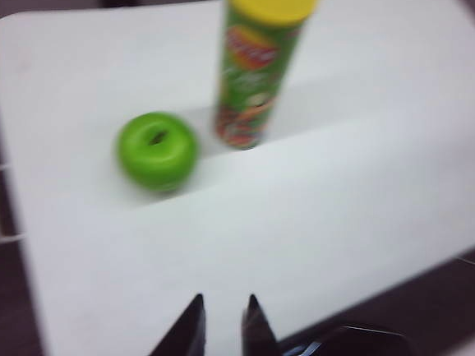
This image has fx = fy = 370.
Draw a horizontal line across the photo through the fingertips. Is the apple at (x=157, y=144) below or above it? Above.
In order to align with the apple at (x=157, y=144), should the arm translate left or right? Left.
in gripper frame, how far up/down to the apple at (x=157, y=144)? Down: 3.1 in.
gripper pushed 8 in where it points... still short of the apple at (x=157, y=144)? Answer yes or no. Yes.
